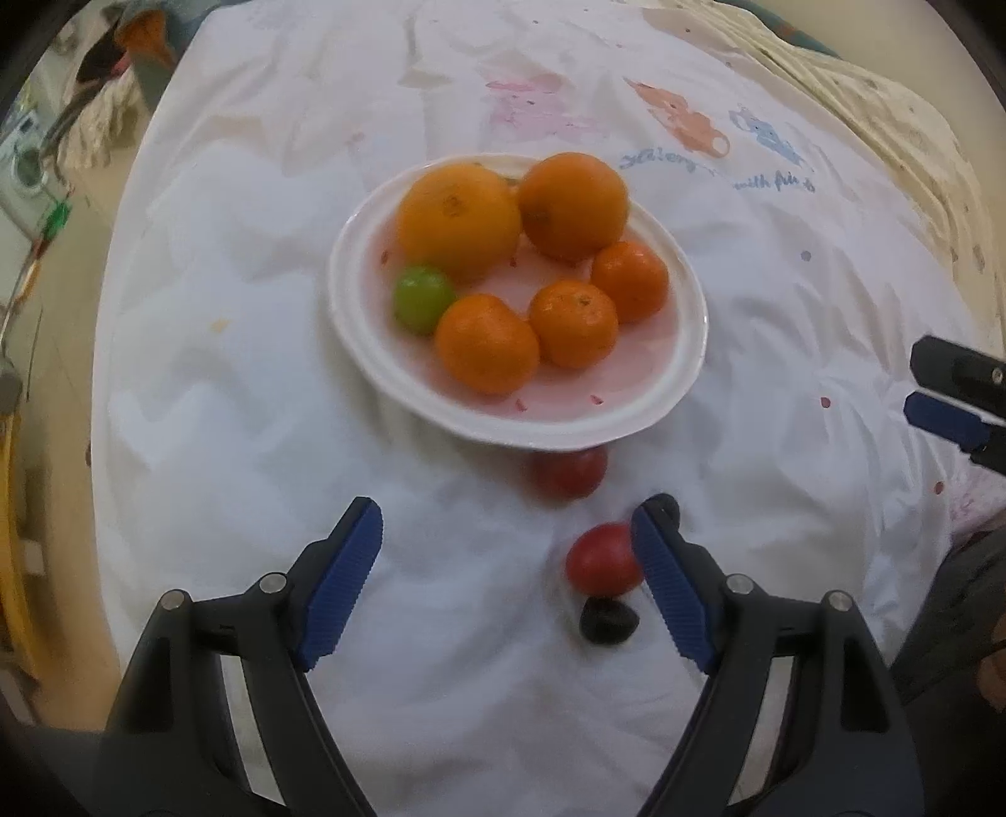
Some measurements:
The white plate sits 17.3 centimetres from the camera.
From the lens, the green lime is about 16.4 centimetres away.
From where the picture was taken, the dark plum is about 13.0 centimetres away.
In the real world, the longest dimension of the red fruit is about 3.3 centimetres.
